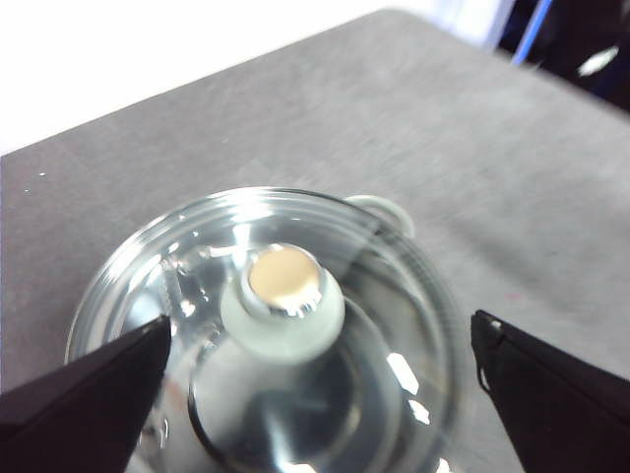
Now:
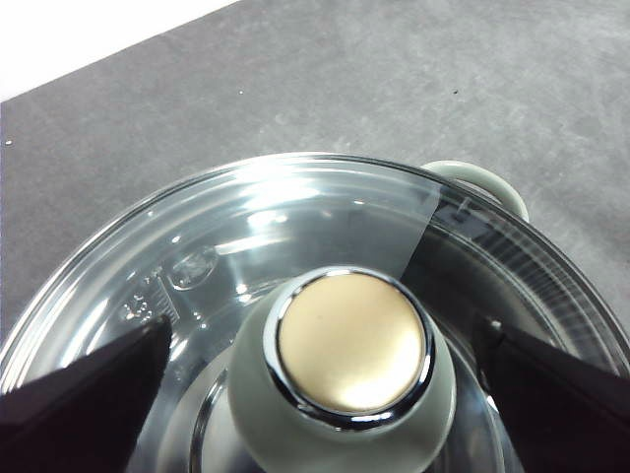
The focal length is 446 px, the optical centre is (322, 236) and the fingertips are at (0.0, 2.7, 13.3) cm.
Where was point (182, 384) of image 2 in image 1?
[191, 337]
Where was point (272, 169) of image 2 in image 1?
[247, 197]
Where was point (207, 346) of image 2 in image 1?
[206, 313]
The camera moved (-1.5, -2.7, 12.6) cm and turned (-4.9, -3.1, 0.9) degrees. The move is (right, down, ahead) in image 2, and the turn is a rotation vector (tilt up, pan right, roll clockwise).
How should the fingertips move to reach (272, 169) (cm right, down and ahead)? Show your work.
Match in image 1: (247, 197)
Lens distortion: small
With the camera's turn undone = (247, 197) rotated by (4.9, 3.1, -0.9) degrees = (270, 160)
Shift in y = 160 − 169 = -9 px, too small to triangulate
Estimated depth ≈ 22.9 cm
Right of the camera = (x − centre x) × depth ÷ focal length = (272 − 322) × 22.9 ÷ 446 = -2.6 cm
Down from the camera = (y − centre y) × depth ÷ focal length = (169 − 236) × 22.9 ÷ 446 = -3.4 cm
Offset = (right, down, depth) − fingertips = (-2.6, -3.4, 22.9) − (0.0, 2.7, 13.3) = (-2.6, -6.1, 9.6) cm
Would closing now pinch that exact spot? no
